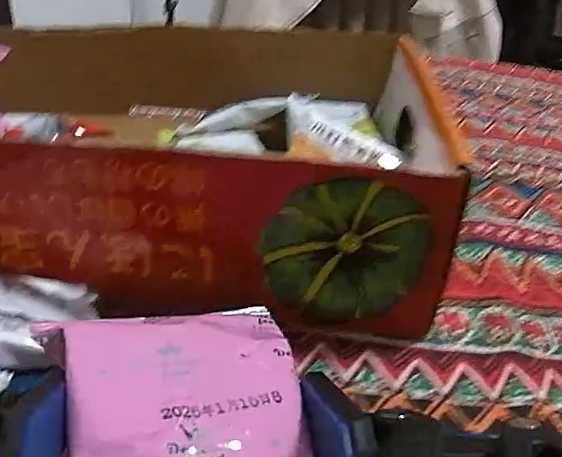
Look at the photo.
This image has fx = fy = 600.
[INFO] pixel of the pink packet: <182, 401>
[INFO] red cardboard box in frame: 1
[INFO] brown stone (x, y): not in frame
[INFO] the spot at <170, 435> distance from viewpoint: 118 mm
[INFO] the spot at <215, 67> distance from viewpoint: 408 mm
